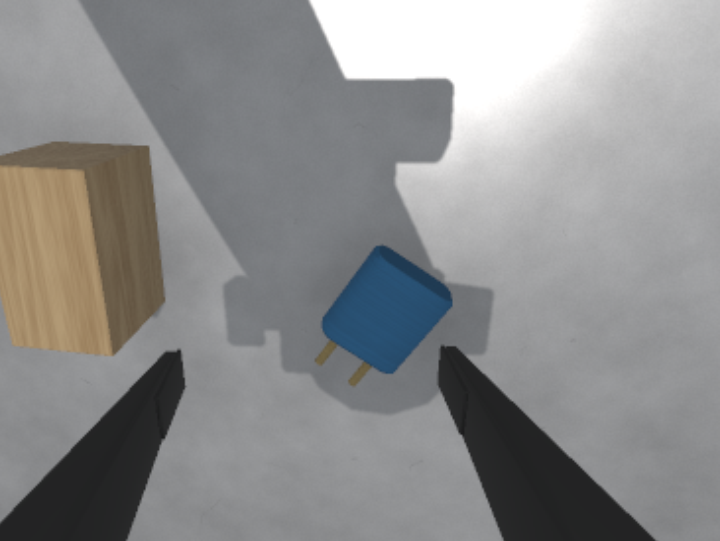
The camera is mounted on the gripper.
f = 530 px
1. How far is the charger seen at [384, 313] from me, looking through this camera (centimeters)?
22.7 centimeters
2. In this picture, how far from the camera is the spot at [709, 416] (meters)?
0.259 meters
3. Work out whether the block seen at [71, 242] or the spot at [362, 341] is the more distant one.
the spot at [362, 341]
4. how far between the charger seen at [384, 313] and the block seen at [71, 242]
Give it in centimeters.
12.6 centimeters
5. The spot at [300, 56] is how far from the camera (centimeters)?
21.2 centimeters
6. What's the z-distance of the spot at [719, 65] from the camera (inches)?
8.1 inches
